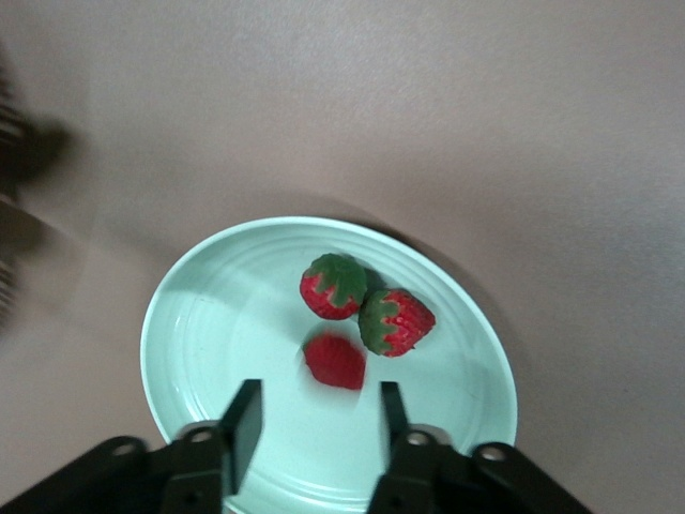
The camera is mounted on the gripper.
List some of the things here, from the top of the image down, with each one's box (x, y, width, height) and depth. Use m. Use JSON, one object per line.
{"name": "light green plate", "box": [141, 217, 376, 297], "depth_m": 0.233}
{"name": "red strawberry", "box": [300, 254, 67, 66], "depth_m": 0.185}
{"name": "red strawberry", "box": [359, 289, 77, 68], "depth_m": 0.185}
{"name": "red strawberry", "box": [303, 332, 62, 58], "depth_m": 0.210}

